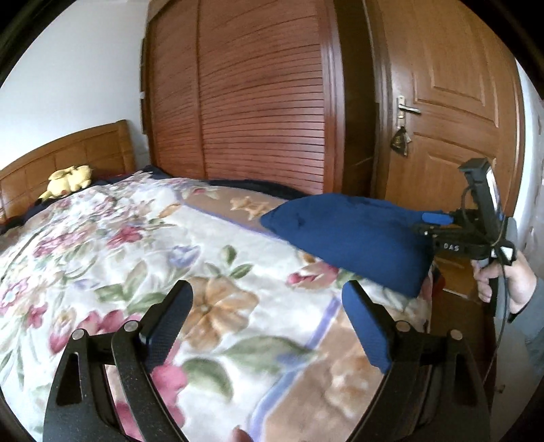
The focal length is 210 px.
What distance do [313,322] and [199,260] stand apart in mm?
268

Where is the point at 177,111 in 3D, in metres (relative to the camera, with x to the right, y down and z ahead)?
(-0.504, -0.661, 0.977)

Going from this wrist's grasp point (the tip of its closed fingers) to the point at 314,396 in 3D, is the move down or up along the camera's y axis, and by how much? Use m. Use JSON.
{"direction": "down", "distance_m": 0.148}

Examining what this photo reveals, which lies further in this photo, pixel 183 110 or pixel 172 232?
pixel 183 110

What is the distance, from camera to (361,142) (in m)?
0.679

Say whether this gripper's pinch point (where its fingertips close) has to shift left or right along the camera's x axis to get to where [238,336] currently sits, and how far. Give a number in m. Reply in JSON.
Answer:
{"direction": "left", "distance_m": 0.039}

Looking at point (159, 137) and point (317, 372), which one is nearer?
point (317, 372)

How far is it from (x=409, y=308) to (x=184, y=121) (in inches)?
46.79

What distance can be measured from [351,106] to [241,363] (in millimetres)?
687

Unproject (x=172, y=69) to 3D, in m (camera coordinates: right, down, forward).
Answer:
(-0.544, -0.924, 0.867)

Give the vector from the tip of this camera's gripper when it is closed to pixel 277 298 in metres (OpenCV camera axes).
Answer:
(0.018, 0.078, 0.196)

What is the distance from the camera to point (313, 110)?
1.793 feet

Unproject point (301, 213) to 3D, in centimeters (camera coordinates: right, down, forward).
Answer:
(7.3, -3.1, 43.4)

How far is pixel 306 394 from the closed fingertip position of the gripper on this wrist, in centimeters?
15.9

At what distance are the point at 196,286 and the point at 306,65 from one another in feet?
2.170

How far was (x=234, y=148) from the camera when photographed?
813mm

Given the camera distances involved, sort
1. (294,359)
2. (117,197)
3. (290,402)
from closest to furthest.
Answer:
(290,402) → (294,359) → (117,197)

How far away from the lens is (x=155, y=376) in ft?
0.614

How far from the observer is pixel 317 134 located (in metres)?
0.578

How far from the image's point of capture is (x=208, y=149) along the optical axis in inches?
36.17

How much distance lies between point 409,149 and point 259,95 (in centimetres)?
71.6

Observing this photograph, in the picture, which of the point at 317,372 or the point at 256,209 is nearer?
the point at 317,372

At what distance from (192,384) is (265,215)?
1.256 ft

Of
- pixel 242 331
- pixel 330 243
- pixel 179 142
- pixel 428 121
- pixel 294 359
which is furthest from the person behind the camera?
pixel 179 142

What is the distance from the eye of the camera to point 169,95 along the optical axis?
3.191 feet

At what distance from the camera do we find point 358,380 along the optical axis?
0.175 meters

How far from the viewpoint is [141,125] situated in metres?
1.471
